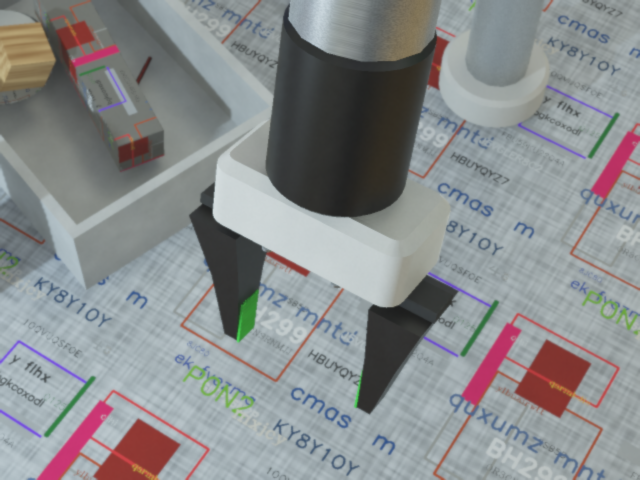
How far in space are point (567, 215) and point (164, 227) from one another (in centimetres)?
33.1

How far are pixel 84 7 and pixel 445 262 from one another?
37.6 centimetres

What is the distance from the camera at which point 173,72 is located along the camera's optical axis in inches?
44.12

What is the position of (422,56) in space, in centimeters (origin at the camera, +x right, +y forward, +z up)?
(3.7, 45.7, 6.6)

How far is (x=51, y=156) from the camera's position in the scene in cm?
106.8

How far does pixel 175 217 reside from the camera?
101.6 cm

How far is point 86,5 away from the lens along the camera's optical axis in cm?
108.6

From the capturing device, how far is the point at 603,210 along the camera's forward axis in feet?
3.467

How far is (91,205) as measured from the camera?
104.3 cm

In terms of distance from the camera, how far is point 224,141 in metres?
0.992

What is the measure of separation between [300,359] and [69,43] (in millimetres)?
334

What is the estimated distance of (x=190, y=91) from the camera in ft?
3.641

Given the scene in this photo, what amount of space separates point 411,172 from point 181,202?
20.0 cm

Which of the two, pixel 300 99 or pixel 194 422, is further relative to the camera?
pixel 194 422

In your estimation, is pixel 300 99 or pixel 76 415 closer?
pixel 300 99

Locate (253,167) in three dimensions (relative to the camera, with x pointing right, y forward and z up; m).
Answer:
(-0.027, 0.513, 0.029)

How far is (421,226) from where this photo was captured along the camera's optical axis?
1.640 ft

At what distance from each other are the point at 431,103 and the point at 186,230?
0.247 m

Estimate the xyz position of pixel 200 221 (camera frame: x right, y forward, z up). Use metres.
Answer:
(-0.052, 0.549, 0.008)

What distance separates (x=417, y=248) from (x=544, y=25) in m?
0.720
